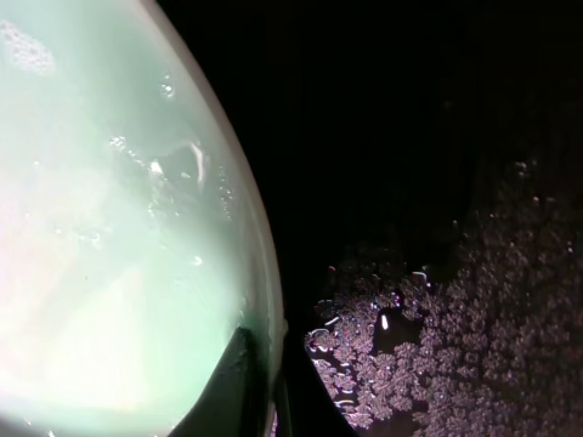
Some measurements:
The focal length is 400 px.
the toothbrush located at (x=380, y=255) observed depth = not in view
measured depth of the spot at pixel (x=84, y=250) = 8.7 cm
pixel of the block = can't see any block
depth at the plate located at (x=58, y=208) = 8.3 cm
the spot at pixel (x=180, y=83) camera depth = 6.9 cm
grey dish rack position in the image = not visible
